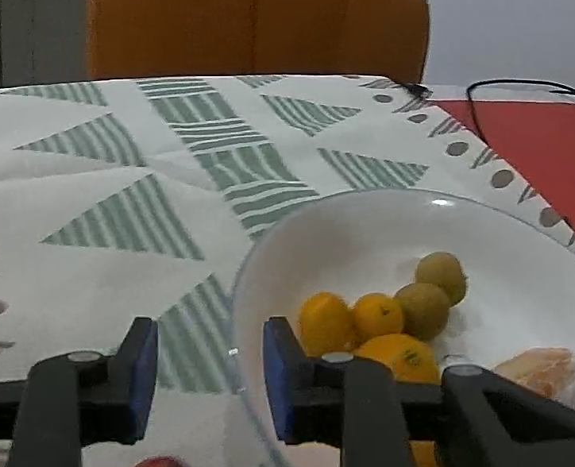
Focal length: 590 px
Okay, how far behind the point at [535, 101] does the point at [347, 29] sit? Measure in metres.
0.171 m
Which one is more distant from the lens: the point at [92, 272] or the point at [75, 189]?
the point at [75, 189]
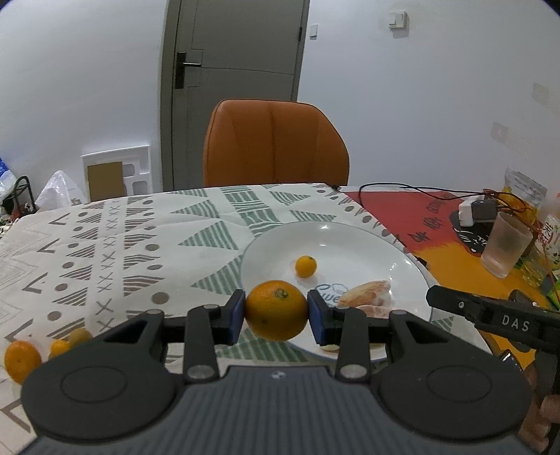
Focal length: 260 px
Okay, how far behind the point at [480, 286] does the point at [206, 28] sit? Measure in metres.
0.820 m
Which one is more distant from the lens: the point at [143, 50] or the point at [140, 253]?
the point at [143, 50]
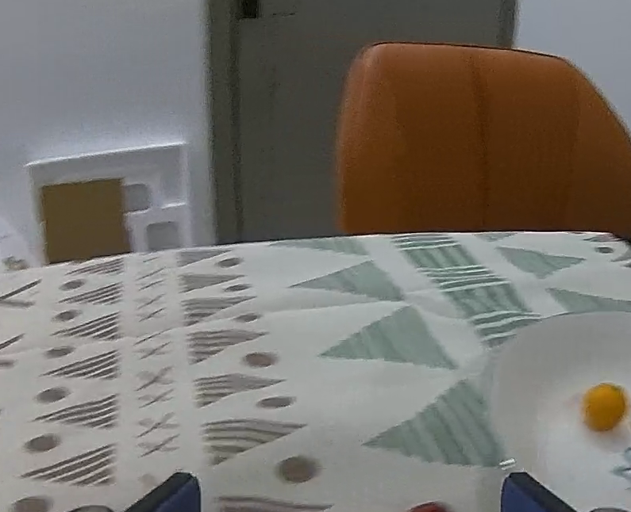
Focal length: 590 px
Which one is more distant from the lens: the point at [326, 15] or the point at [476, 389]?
the point at [326, 15]
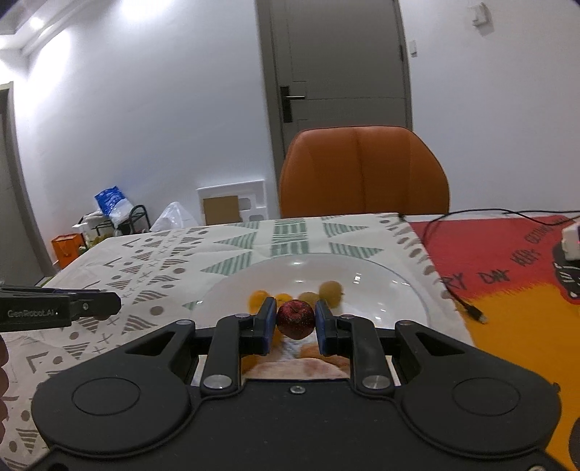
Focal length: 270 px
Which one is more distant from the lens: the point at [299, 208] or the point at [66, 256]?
the point at [66, 256]
